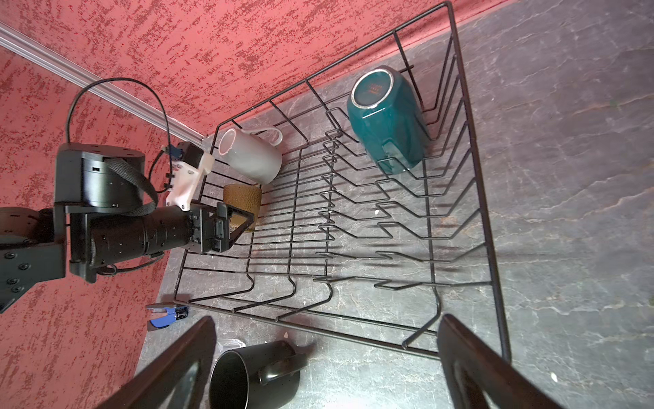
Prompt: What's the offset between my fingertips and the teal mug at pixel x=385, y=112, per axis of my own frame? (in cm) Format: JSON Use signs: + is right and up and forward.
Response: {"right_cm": 6.6, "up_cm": 5.5, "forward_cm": 18.4}

